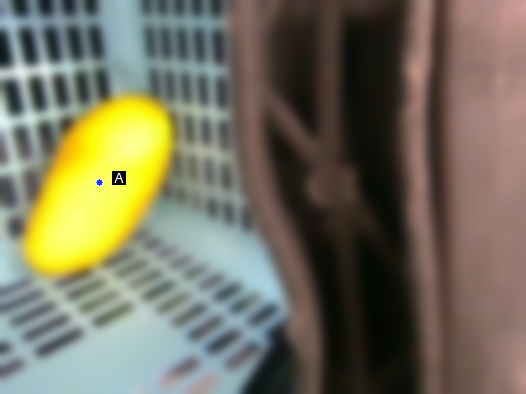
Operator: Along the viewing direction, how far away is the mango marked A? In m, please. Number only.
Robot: 0.275
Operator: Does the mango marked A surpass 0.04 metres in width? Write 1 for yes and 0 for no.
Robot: 1
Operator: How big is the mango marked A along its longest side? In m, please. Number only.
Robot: 0.120
